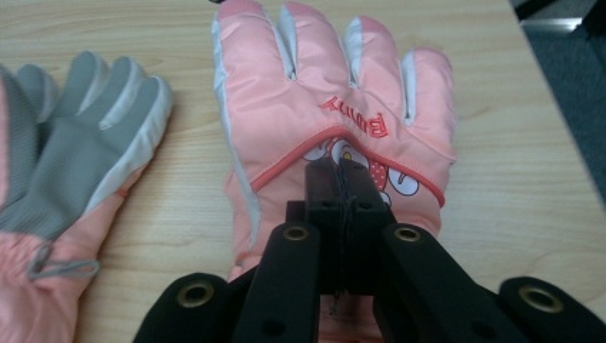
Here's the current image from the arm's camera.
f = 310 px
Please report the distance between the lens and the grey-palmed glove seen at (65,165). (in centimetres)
17.2cm

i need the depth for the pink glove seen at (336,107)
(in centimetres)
12.2cm

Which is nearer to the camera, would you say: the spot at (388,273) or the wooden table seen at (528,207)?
the spot at (388,273)

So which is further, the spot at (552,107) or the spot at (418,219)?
the spot at (552,107)

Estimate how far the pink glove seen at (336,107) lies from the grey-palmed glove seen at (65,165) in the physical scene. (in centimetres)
15.6cm

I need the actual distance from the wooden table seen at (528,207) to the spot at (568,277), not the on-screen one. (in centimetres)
3.7cm

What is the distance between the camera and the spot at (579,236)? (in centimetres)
15.8cm

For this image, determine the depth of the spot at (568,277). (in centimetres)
14.9cm

